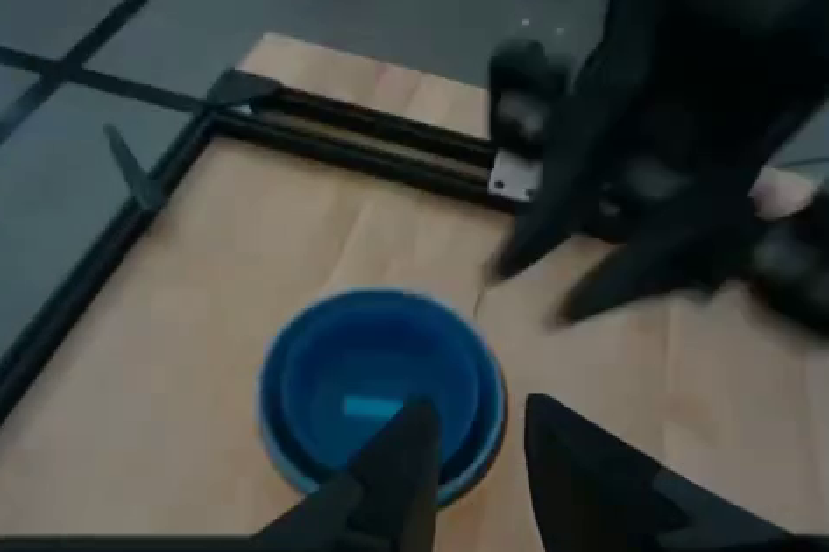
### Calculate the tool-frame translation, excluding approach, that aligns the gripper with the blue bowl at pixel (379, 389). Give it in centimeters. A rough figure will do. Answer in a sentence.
Move 5cm to the left and 13cm down.

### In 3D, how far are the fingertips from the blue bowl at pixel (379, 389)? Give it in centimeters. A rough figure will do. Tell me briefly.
Close to 30cm.

